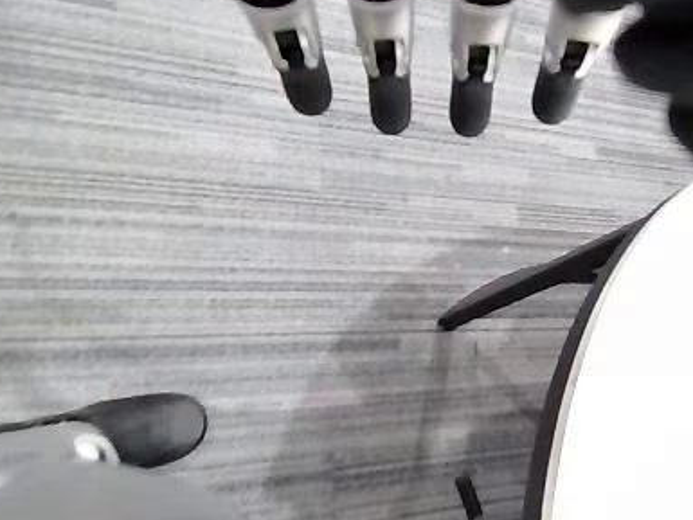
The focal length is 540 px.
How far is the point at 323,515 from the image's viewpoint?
0.61 meters

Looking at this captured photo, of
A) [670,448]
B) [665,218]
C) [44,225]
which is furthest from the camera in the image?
[44,225]

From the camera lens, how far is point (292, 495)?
1.997 feet

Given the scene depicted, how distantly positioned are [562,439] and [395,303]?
1.378 ft

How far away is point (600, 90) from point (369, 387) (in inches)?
26.51

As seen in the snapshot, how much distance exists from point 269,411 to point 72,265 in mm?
251

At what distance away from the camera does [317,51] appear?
0.14m

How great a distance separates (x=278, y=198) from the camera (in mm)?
690

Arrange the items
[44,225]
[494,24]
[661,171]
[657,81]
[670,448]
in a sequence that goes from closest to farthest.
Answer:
[657,81]
[494,24]
[670,448]
[44,225]
[661,171]

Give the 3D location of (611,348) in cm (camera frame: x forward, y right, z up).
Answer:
(29.6, 15.3, -5.2)

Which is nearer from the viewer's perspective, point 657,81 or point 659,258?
point 657,81

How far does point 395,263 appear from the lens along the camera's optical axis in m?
0.70

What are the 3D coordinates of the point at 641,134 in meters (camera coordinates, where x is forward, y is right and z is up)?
(0.901, 0.529, 0.228)

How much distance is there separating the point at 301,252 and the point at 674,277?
44.4 centimetres

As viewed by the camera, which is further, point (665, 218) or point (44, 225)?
point (44, 225)

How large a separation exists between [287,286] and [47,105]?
0.32m

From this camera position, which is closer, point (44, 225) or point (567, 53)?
point (567, 53)

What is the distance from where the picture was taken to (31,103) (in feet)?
2.15

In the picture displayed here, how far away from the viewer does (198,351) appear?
0.63 meters

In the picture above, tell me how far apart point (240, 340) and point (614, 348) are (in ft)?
1.44

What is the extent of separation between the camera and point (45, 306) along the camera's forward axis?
1.995ft

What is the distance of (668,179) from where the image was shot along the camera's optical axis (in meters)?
0.88

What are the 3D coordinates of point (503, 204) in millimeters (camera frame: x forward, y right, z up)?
(770, 229, 82)
